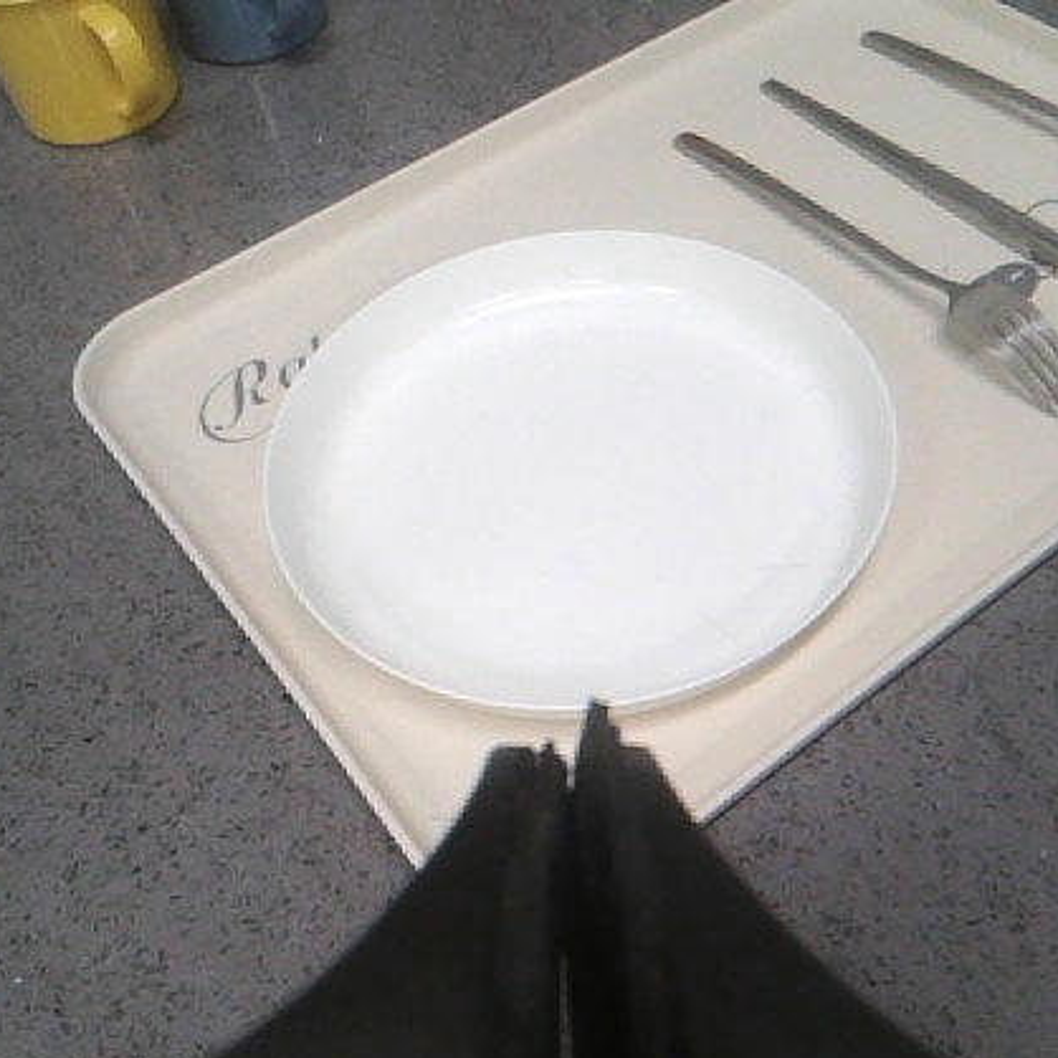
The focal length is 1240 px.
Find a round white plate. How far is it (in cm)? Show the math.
Position in the image: (583, 469)
Edge pixels: (267, 502), (894, 439)
Span in pixels = sqrt((894 - 267)**2 + (502 - 439)**2) = 630 px
Physical span ~ 18.3 cm
Distance from the camera = focal length * physical span / span in pixels = 1240 * 18.3 / 630 = 36.0 cm
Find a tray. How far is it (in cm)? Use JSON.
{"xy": [183, 380], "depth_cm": 42.1}
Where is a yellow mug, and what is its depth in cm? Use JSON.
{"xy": [87, 69], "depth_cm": 48.7}
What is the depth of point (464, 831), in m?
0.10
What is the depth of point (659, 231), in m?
0.45
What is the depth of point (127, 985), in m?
0.30
